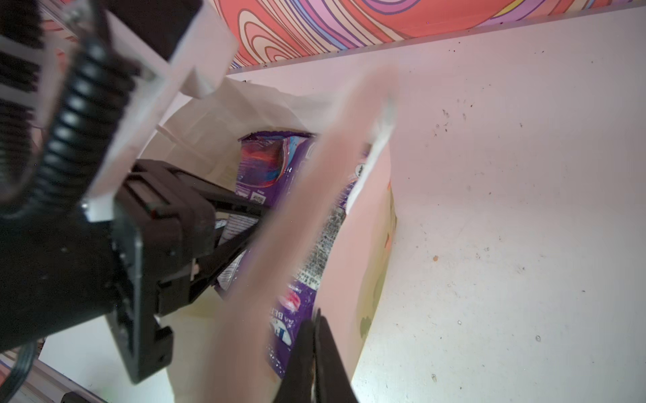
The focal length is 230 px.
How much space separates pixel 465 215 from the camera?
12.90 inches

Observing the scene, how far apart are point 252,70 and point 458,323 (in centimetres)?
66.0

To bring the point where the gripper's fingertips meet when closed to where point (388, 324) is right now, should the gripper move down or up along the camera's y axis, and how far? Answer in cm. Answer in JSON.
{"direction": "down", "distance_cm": 11.1}

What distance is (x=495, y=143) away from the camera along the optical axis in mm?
346

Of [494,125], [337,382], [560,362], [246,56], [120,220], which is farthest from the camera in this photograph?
[246,56]

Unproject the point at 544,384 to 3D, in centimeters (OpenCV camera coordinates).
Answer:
(26.0, 19.0, 25.3)

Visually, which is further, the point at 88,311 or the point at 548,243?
the point at 548,243

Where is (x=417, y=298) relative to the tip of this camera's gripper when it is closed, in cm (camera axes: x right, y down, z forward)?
(14.7, 7.6, 22.0)

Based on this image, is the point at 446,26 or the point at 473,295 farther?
the point at 446,26

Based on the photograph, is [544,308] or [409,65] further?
[409,65]

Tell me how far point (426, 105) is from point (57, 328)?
0.483 m

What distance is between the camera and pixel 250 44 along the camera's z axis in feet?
1.835

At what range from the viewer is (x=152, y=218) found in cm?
8.5

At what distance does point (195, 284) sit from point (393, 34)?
0.562 meters

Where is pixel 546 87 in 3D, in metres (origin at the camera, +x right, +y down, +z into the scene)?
(0.363, -0.164, 0.349)

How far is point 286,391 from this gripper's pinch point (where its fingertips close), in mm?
36

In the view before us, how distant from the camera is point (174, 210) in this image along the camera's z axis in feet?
0.303

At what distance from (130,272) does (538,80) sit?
544mm

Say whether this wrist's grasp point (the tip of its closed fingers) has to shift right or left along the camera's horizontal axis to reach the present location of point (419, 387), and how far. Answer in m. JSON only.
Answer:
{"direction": "right", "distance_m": 0.136}

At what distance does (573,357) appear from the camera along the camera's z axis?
252 mm

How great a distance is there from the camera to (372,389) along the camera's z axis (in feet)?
0.982

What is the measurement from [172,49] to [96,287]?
9.8 cm

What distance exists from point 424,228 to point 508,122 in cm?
20.4

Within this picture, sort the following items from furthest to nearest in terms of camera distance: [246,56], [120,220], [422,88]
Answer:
[246,56], [422,88], [120,220]

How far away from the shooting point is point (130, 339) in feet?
0.326

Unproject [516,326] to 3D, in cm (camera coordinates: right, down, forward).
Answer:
(24.9, 14.3, 27.4)

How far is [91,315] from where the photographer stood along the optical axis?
10.0 centimetres
